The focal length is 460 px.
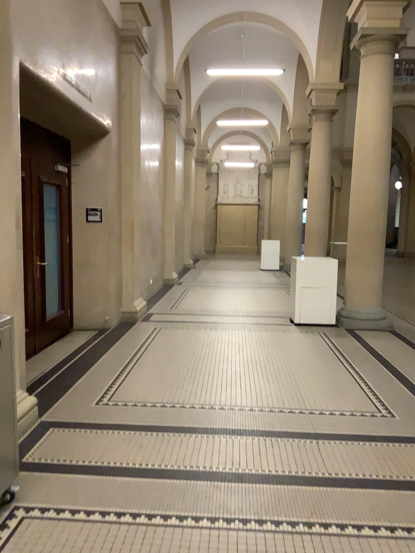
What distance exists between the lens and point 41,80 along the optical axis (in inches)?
159

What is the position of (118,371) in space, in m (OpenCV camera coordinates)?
(-0.90, 0.97, 4.61)

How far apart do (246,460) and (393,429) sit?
128cm

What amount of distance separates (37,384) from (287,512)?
2698 millimetres

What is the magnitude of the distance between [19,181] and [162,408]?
2038 mm

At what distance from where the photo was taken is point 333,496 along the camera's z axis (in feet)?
8.02

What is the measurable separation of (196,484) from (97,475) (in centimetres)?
58

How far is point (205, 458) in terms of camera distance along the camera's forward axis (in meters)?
2.94

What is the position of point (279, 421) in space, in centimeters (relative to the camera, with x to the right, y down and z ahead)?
(53, 111, 348)

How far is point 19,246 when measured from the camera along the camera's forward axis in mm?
3305

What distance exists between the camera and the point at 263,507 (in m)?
2.41

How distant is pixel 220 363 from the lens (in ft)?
16.2

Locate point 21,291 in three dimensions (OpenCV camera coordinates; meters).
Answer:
(-1.38, 0.12, 3.39)

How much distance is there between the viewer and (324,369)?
475cm

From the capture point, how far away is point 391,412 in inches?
146

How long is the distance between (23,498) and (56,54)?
3.77 metres

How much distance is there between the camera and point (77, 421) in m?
3.42
